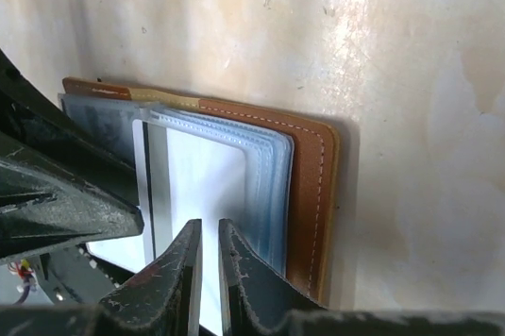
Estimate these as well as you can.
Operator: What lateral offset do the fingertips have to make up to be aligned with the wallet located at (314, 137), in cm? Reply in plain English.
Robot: The side offset from the fingertips to the wallet located at (314, 137) works out to 3.0 cm to the right.
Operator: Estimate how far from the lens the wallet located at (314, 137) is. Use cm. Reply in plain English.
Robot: The wallet located at (314, 137) has a depth from the camera of 11.3 cm.
